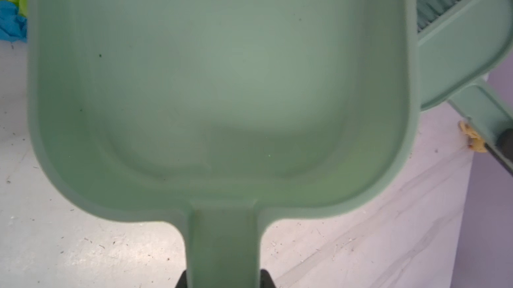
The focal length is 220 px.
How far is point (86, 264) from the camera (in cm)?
17.9
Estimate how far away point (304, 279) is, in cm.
29.6
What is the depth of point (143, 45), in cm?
10.0
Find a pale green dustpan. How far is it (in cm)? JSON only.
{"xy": [224, 101], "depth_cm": 10.3}
